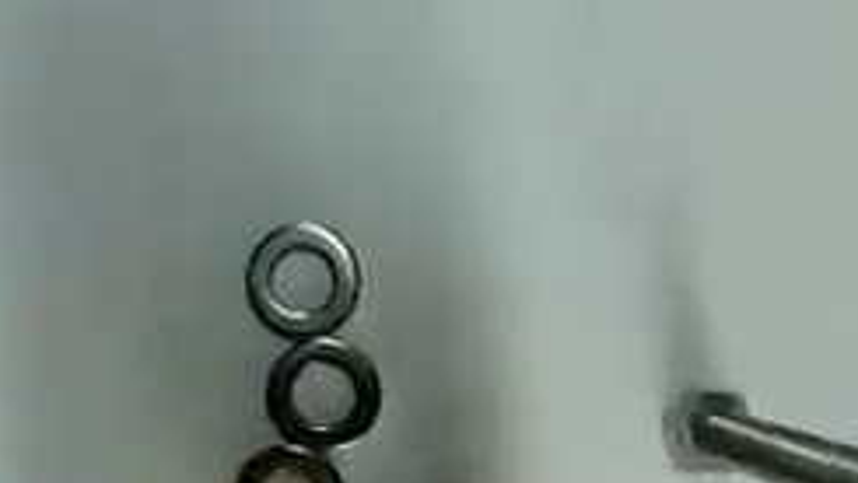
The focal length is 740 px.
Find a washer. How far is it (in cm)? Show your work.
Location: (313, 239)
Edges: (302, 222), (302, 337)
Size in pixels = 337 - 222 = 115 px
True size ≈ 2.0 cm
Distance = focal length * true size / size in pixels = 740 * 2.0 / 115 = 12.9 cm
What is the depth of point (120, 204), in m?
0.129
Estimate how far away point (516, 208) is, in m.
0.131
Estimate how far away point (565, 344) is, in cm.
12.9
